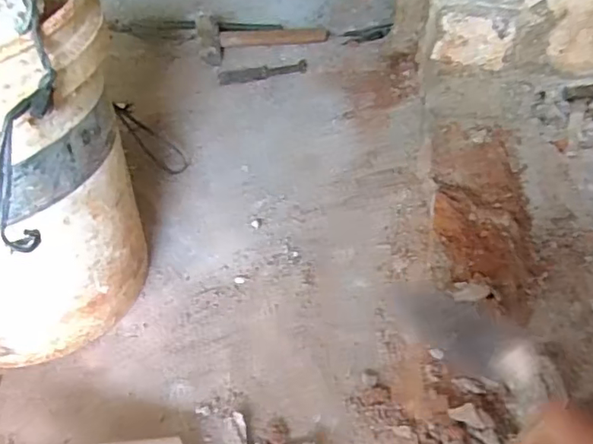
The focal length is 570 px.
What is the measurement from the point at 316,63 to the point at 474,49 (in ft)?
0.911

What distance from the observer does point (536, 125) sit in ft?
3.003

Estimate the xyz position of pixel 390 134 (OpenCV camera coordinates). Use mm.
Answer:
(151, -140, 919)

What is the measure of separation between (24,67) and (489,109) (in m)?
0.707

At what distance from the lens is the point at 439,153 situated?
2.775ft

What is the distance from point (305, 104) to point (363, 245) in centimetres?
33.1

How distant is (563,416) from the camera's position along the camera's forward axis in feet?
1.372

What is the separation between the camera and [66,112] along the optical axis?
501mm

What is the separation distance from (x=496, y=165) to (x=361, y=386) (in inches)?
15.68

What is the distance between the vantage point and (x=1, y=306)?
1.893ft

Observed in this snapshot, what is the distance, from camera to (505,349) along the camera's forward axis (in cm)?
46.4

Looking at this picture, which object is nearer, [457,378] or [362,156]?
[457,378]

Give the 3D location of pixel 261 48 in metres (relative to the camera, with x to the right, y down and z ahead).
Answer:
(-0.066, -0.324, 1.063)

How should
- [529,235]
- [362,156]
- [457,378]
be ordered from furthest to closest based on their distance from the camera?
[362,156] → [529,235] → [457,378]

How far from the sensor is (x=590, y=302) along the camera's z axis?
0.674 m

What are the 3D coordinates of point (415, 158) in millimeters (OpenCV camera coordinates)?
(180, -96, 864)

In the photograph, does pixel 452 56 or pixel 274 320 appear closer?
pixel 274 320

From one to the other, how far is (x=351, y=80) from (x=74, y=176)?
0.607 meters

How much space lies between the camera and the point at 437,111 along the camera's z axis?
89.9 cm

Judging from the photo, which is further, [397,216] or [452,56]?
[452,56]

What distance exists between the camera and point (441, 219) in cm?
72.1

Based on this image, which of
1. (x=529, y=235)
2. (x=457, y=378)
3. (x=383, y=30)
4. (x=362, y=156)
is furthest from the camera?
(x=383, y=30)

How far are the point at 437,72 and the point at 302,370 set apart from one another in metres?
0.565
